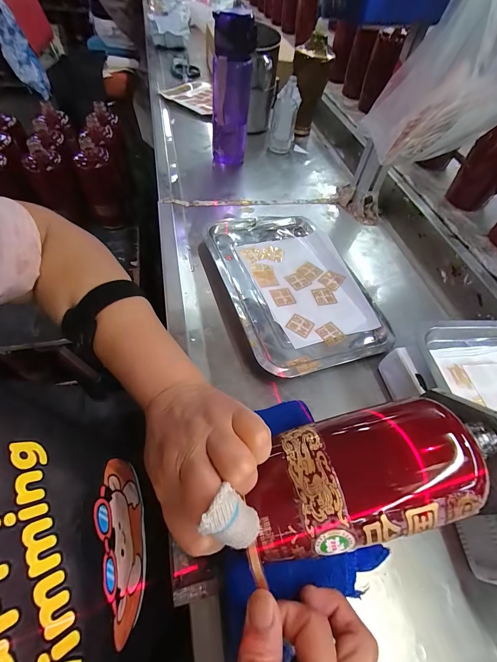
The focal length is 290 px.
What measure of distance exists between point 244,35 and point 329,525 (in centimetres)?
64.0

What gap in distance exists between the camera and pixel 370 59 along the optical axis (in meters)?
0.752

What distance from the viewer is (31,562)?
0.495 feet

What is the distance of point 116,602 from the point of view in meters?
0.192

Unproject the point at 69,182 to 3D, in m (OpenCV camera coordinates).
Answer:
(-0.380, -0.316, 0.619)

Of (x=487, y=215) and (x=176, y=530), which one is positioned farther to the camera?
(x=487, y=215)

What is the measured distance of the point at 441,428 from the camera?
20.8cm

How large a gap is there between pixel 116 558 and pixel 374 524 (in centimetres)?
17.4

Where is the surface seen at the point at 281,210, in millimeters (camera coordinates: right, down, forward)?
(62, -225, 542)

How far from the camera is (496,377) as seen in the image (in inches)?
13.08

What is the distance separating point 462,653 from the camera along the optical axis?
0.236 meters

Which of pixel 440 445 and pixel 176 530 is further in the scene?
pixel 440 445

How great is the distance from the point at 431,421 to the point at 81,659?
243 mm

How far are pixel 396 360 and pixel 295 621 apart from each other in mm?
265

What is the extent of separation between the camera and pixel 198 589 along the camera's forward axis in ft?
0.697

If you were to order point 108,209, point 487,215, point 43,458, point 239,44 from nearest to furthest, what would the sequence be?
1. point 43,458
2. point 239,44
3. point 487,215
4. point 108,209

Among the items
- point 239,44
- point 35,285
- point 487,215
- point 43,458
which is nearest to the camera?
point 43,458

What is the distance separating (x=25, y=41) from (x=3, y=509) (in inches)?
65.04

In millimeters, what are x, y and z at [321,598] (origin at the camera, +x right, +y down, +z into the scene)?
(48, 177, 195)

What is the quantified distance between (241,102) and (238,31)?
0.322 ft

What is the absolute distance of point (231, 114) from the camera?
0.554 m

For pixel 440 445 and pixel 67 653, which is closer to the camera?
pixel 67 653

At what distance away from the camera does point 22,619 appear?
134mm
